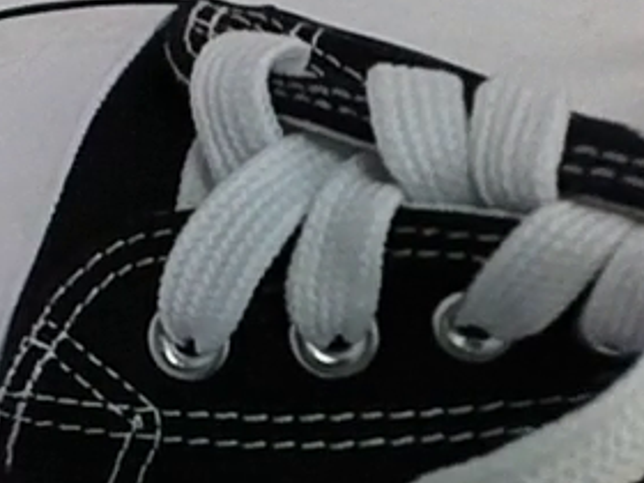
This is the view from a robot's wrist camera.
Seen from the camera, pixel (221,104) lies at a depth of 0.089 m.
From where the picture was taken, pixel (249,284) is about 0.082 m away.
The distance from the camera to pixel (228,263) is 0.084 m.
